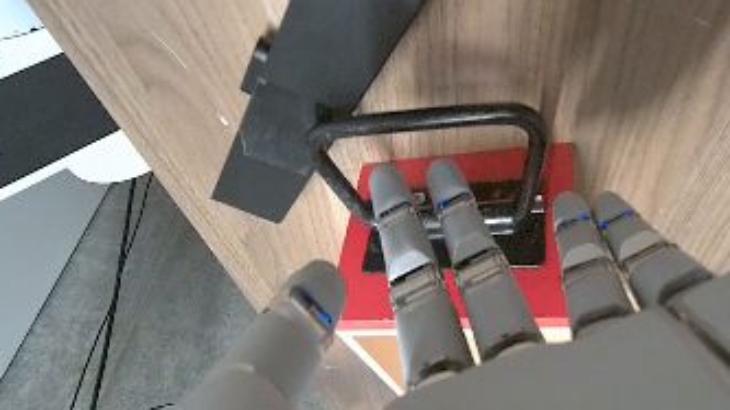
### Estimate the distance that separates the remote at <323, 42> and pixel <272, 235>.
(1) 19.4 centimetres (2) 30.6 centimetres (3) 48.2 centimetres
1

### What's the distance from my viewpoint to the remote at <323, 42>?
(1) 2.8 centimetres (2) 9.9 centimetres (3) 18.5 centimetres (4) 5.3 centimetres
3

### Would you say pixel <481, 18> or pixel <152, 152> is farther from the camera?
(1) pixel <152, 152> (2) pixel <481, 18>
1

